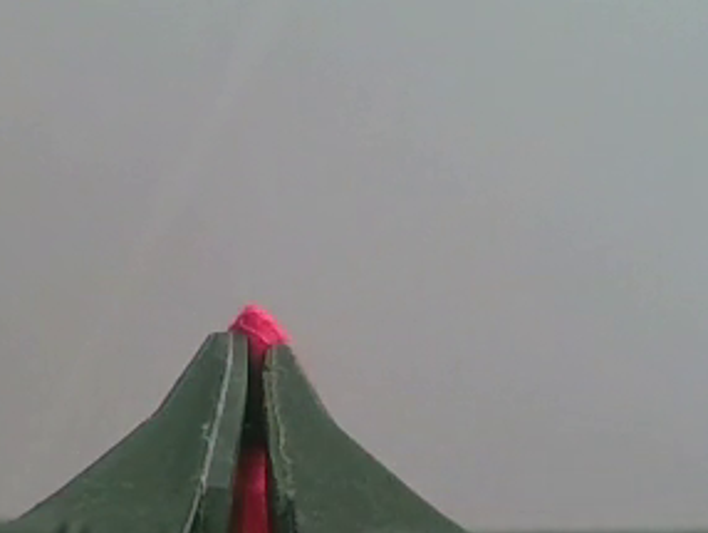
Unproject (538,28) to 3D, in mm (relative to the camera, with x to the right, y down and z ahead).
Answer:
(116, -151, 626)

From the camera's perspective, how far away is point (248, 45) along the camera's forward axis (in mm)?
594

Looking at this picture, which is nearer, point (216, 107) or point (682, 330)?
point (216, 107)

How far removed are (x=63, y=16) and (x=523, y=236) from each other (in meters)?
0.334

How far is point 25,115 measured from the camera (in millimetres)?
578

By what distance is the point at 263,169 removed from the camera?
0.622 m

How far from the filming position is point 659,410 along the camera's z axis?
74.2 cm

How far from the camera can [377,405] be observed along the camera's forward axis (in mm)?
697

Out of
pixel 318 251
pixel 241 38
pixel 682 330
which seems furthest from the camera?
pixel 682 330

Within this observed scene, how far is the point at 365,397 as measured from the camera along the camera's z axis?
694mm

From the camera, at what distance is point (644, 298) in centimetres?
70.7

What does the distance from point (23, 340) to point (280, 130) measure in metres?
0.219

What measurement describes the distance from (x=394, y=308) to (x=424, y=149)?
0.366 ft

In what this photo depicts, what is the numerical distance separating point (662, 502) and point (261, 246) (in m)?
0.378

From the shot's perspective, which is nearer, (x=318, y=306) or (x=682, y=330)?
(x=318, y=306)

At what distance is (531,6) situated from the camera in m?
0.620

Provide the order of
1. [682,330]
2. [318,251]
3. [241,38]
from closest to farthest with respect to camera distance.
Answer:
[241,38] → [318,251] → [682,330]

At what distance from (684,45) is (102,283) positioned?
40.9 centimetres

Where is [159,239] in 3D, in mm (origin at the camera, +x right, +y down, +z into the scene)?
(-127, -18, 623)

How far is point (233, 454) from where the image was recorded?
9.9cm

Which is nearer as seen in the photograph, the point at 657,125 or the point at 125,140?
the point at 125,140

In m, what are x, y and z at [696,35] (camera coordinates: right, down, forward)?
(0.220, -0.149, 0.646)

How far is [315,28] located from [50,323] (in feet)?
0.840
